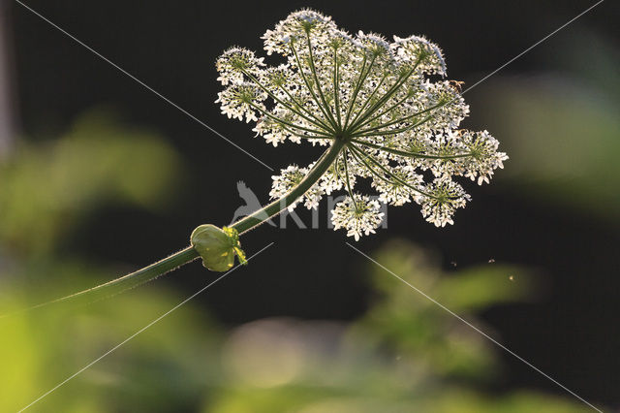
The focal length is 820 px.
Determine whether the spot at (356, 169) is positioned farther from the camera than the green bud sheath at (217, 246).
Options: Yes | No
Yes
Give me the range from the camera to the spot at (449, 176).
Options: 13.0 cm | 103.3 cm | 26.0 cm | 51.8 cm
51.8 cm
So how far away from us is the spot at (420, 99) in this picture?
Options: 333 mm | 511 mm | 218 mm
511 mm
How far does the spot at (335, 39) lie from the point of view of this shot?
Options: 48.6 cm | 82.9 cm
48.6 cm
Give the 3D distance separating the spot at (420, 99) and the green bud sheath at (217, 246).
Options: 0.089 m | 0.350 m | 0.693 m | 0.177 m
0.177 m
